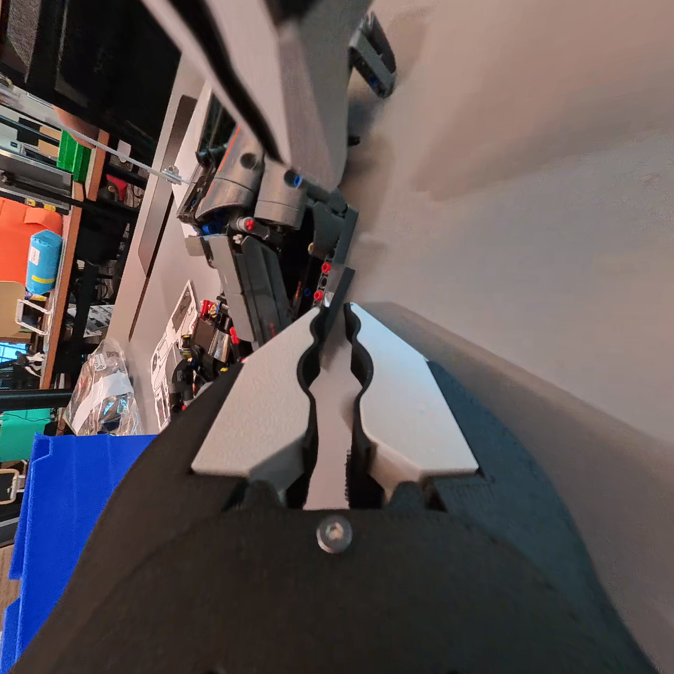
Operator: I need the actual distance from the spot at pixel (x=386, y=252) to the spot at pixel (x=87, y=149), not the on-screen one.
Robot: 185.6 centimeters
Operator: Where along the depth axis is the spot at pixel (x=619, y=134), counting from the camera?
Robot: 8.8 centimeters
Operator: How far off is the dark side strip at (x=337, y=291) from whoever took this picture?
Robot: 15.6 centimeters
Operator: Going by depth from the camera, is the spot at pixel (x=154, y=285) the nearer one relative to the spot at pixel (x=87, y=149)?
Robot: Yes
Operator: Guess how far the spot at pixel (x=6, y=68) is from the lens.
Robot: 67.6 centimeters
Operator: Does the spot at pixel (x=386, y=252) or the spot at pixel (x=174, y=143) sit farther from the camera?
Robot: The spot at pixel (x=174, y=143)
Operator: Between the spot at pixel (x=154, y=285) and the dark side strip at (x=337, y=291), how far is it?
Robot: 36.8 centimeters
